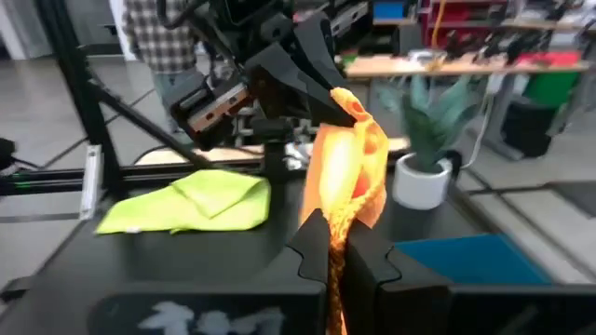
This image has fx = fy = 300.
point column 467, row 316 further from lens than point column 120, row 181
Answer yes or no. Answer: No
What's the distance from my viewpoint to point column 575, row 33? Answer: Seen from the camera, point column 575, row 33 lies at a depth of 266.1cm.
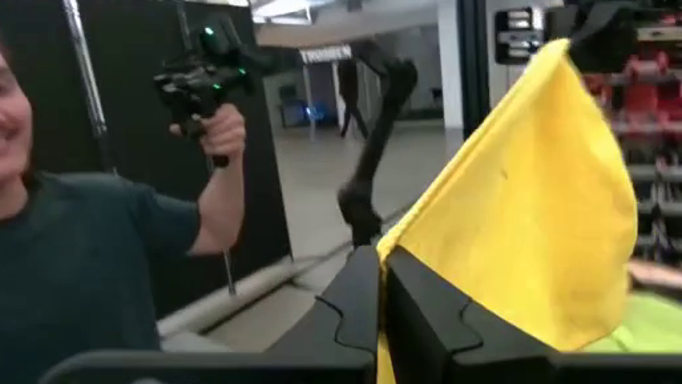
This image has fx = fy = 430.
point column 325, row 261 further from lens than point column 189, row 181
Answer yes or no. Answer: Yes
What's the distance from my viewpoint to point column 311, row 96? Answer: Seen from the camera, point column 311, row 96 lies at a depth of 494.5cm.
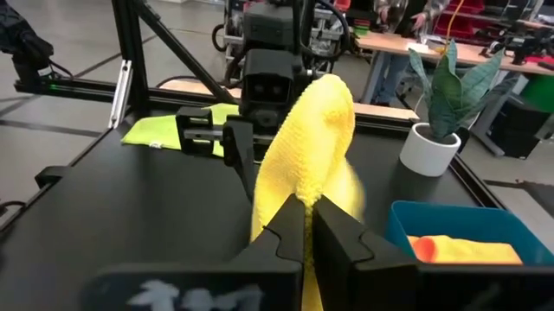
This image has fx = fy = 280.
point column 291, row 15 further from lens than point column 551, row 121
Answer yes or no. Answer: No
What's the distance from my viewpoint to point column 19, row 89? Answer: Seen from the camera, point column 19, row 89 lies at a depth of 63.8cm.
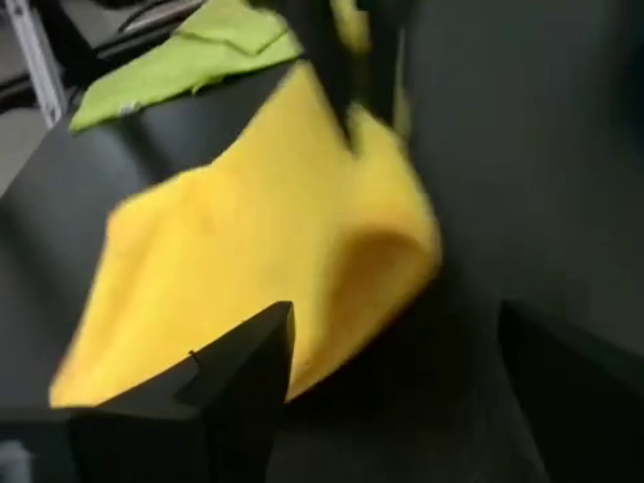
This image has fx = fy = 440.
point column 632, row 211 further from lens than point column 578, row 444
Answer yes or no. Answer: Yes
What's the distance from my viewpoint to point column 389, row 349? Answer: Seen from the camera, point column 389, row 349 lies at a depth of 17.4cm.
